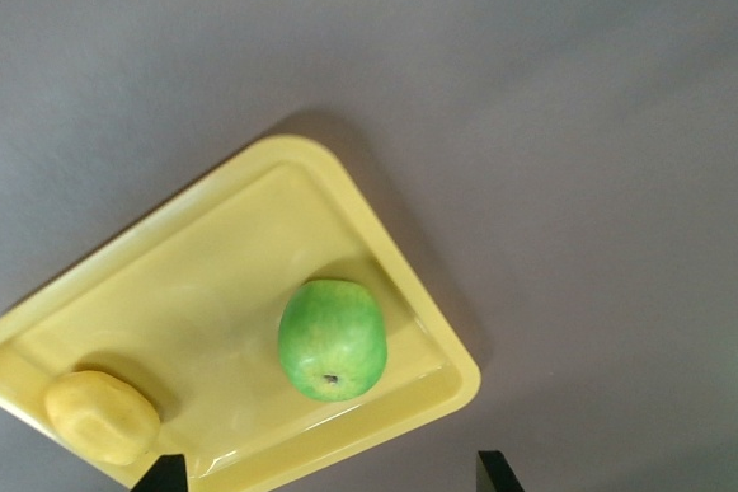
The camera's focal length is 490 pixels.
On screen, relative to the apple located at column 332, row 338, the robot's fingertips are lower.
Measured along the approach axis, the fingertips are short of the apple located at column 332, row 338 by 0.15 meters.
